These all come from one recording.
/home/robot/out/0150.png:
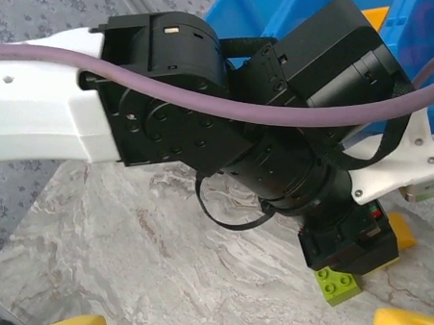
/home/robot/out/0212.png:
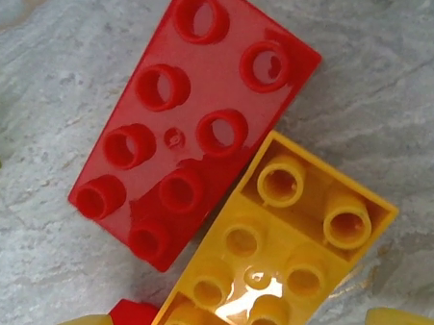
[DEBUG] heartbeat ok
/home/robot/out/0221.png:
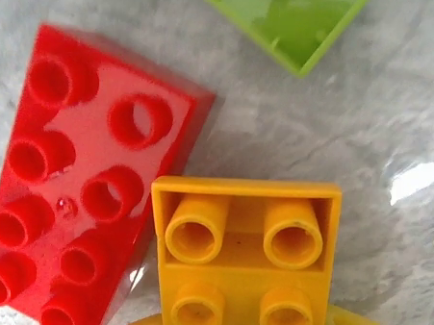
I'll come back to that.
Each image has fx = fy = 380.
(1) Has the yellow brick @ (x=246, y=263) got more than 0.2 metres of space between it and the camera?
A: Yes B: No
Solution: B
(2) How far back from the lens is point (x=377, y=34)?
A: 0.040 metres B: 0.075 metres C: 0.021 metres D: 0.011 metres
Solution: B
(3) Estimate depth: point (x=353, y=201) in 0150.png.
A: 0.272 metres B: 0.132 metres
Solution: A
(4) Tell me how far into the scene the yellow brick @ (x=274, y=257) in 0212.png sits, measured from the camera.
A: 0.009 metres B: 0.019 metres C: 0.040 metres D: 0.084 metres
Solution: D
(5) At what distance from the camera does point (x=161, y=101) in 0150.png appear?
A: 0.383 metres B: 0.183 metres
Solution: B
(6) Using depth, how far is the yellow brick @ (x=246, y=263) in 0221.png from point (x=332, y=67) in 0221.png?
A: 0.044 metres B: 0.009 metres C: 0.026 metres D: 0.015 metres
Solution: A
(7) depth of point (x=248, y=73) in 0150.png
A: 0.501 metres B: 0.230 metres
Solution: B
